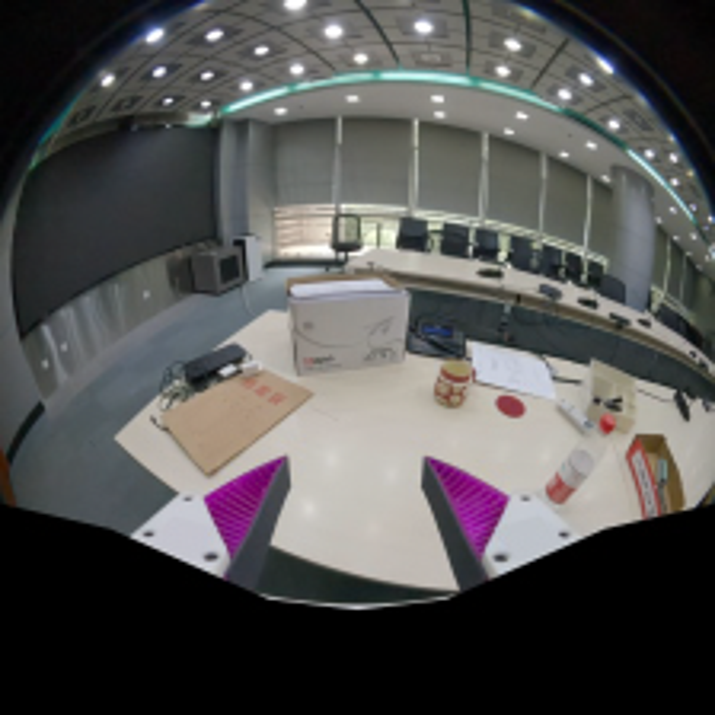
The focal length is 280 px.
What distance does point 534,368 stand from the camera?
2.627ft

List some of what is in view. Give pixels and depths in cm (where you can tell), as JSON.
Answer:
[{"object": "wooden board", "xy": [234, 416], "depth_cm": 60.1}, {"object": "white box", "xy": [346, 320], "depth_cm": 71.0}, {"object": "clear plastic bottle", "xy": [576, 470]}, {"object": "small carton", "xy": [608, 394]}, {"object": "white table", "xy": [352, 432], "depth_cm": 58.5}, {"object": "small beige cup", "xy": [454, 384], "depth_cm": 62.8}]

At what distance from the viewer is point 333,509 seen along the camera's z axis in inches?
16.60

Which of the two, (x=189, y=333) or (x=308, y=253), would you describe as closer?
(x=189, y=333)

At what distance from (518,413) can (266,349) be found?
2.567ft

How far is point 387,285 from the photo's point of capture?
836 millimetres

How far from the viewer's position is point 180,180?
262.7 cm

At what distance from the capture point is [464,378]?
2.041 feet

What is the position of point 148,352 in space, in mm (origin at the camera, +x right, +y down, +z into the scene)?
(-2298, -36, 2391)

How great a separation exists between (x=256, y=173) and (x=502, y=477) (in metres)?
5.07

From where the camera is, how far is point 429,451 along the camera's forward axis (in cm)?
54.2

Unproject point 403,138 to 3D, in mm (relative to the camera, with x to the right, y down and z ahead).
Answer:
(789, -3848, 3759)

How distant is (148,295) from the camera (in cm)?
280.7

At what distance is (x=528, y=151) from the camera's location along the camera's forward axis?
10.946 feet

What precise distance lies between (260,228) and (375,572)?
16.520 feet

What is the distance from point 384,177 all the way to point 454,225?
1.51m

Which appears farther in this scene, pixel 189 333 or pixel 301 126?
pixel 301 126

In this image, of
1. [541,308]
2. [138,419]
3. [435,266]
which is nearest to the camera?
[138,419]
